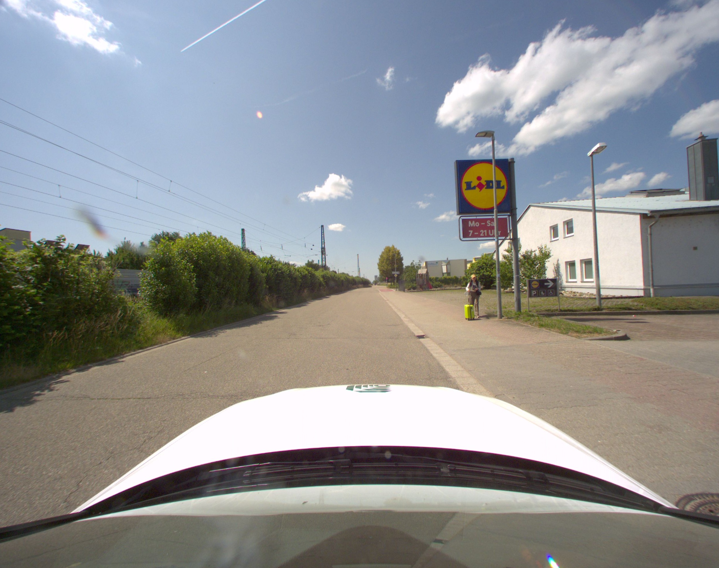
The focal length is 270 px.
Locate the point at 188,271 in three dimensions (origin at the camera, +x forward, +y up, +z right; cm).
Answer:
(972, 38, -637)

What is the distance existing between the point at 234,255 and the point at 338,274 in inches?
1602

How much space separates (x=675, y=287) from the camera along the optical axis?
484 inches

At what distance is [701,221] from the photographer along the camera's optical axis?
40.1ft

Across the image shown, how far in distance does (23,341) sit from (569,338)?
1103cm

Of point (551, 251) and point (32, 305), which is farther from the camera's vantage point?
point (551, 251)

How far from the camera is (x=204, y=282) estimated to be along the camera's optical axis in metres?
10.5

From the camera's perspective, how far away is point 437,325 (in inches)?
356

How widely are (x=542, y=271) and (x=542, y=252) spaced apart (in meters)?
1.65

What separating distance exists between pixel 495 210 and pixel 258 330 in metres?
9.04

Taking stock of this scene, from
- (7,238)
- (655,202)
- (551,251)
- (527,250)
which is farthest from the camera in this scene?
(527,250)

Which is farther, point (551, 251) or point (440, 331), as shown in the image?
point (551, 251)

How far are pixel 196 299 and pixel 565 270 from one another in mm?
21796

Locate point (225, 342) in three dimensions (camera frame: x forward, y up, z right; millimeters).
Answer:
(7194, -1580, -3726)

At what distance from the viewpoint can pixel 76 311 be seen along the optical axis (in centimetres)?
633

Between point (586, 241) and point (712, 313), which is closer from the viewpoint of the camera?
point (712, 313)

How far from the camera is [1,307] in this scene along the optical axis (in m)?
4.46

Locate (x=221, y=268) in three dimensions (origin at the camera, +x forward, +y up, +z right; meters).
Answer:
(11.36, 0.57, -6.06)

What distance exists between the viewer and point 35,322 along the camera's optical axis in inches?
201

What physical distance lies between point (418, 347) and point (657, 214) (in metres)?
13.7

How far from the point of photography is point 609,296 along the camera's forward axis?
12643mm

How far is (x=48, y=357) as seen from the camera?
4.98 metres

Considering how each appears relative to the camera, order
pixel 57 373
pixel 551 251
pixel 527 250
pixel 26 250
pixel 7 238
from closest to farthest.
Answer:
pixel 57 373 < pixel 7 238 < pixel 26 250 < pixel 551 251 < pixel 527 250
